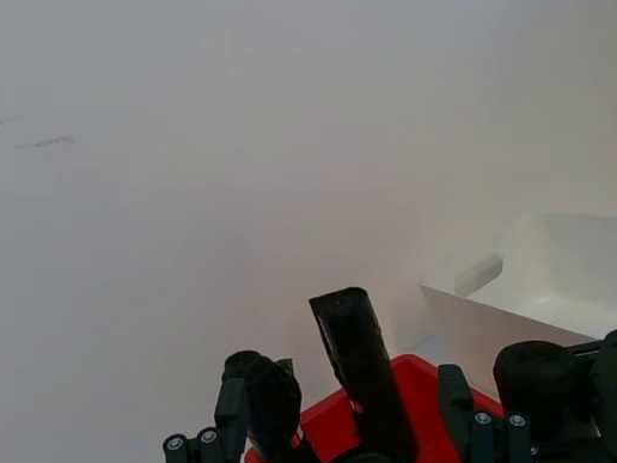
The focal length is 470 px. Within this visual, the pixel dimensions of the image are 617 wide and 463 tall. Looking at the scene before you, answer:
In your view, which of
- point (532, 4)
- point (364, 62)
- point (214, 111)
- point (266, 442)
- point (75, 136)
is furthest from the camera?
point (532, 4)

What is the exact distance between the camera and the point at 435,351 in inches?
22.10

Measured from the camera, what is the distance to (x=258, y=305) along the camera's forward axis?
0.486 m

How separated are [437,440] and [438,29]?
0.434m

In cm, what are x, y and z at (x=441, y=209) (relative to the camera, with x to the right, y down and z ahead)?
(16.2, -2.6, 56.9)

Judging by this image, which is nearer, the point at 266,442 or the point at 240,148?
the point at 266,442

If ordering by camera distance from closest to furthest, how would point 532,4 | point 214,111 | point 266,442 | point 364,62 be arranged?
point 266,442 → point 214,111 → point 364,62 → point 532,4

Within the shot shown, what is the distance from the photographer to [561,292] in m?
0.555

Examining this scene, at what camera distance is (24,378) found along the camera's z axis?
402mm

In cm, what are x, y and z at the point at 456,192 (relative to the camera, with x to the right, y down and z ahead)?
(18.1, -4.8, 57.4)

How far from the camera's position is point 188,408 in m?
0.466

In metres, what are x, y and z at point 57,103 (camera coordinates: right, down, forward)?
(-0.204, -0.104, 0.387)

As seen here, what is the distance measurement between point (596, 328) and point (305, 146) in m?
0.369

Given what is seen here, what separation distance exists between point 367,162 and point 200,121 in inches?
7.27

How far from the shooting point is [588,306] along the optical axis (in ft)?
1.725

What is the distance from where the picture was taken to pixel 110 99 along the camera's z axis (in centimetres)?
40.3

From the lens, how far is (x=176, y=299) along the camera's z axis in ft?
1.471

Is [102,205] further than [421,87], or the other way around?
[421,87]

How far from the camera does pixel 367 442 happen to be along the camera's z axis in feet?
1.310

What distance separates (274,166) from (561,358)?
31.7 centimetres

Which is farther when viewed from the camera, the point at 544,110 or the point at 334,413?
the point at 544,110

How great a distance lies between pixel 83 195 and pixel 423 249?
37.2 centimetres

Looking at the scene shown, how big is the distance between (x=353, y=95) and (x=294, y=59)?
0.074 meters
